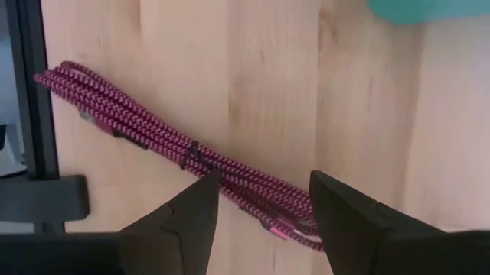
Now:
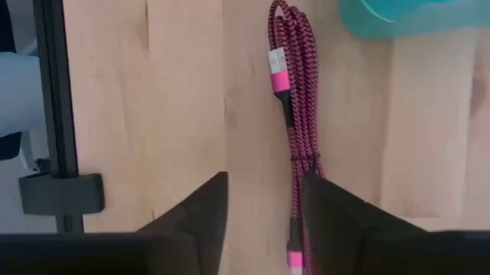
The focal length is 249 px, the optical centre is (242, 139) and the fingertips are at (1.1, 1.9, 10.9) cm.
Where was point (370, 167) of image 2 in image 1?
[392, 171]
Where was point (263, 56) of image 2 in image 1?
[274, 40]
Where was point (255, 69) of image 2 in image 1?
[264, 54]
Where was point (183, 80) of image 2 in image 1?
[181, 69]
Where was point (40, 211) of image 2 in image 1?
[15, 216]
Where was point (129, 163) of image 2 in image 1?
[117, 164]
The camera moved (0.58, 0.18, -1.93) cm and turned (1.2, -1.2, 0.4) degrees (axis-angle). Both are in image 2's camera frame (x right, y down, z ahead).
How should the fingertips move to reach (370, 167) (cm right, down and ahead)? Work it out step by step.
Same point in image 1: (392, 171)
Lens distortion: small
Corrected for the turn = (392, 171) rotated by (-1.2, 1.2, -0.4) degrees = (400, 176)
Shift in x = 400 - 370 = 30 px
Pixels from centre = 400 - 242 = 158 px
Depth = (focal length * move right - pixels from centre * move ahead) / shift = (249 * 0.58 - 158 * (-1.93)) / 30 = (144.42 - (-304.94)) / 30 = 449.36 / 30 = 15.0 cm
Right of the camera = (x - centre x) * depth / focal length = (370 - 242) * 15.0 / 249 = 7.7 cm
Down from the camera = (y - centre y) * depth / focal length = (167 - 139) * 15.0 / 249 = 1.7 cm
From the fingertips = (right, down, depth) - fingertips = (7.7, 1.7, 15.0) - (1.1, 1.9, 10.9) = (6.6, -0.2, 4.1) cm
Is that point where the fingertips would close? no
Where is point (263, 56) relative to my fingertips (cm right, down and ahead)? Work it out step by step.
Same point in image 1: (274, 40)
Lens distortion: small
Corrected for the turn = (274, 40) rotated by (-1.2, 1.2, -0.4) degrees = (278, 45)
Shift in x = 278 - 263 = 15 px
Pixels from centre = 278 - 242 = 36 px
Depth = (focal length * move right - pixels from centre * move ahead) / shift = (249 * 0.58 - 36 * (-1.93)) / 15 = (144.42 - (-69.48)) / 15 = 213.9 / 15 = 14.3 cm
Right of the camera = (x - centre x) * depth / focal length = (263 - 242) * 14.3 / 249 = 1.2 cm
Down from the camera = (y - centre y) * depth / focal length = (56 - 139) * 14.3 / 249 = -4.8 cm
From the fingertips = (right, down, depth) - fingertips = (1.2, -4.8, 14.3) - (1.1, 1.9, 10.9) = (0.1, -6.7, 3.4) cm
Is that point where the fingertips would close? no
